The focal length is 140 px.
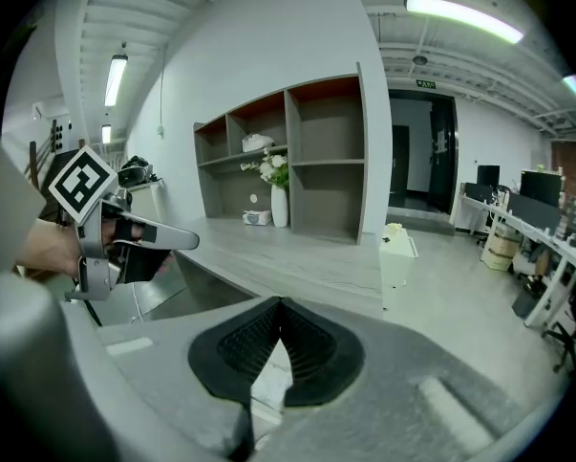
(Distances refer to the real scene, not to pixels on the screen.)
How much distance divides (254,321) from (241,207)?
83.3 centimetres

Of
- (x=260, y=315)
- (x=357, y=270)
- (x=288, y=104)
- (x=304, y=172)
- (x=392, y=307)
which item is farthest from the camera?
(x=392, y=307)

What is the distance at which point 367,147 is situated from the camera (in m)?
0.355

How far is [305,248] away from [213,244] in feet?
1.133

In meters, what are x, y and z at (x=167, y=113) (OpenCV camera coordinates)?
(-1.209, -1.190, 0.937)

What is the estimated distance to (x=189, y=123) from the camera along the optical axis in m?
0.832

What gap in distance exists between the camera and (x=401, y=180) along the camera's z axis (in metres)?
3.264

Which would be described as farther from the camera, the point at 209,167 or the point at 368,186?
the point at 209,167

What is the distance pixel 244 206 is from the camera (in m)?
0.824

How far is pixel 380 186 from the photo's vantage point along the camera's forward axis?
0.471 meters

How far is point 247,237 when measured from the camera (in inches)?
22.09

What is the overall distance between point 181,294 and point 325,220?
1022mm

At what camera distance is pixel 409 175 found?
10.249 ft

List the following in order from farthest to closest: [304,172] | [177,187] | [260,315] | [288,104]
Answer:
[177,187], [304,172], [288,104], [260,315]

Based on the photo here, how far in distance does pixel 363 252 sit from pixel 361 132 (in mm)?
414

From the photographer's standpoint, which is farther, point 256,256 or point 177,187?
point 177,187

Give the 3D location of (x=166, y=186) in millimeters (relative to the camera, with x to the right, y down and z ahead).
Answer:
(-1416, -523, 1343)

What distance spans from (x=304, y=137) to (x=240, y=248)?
49.8cm

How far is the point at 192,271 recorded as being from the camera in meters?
0.781

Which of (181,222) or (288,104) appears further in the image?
(181,222)

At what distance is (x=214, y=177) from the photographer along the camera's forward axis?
0.832 metres

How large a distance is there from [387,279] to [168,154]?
2199 mm

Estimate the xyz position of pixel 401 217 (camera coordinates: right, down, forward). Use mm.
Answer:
(2237, -254, 2435)
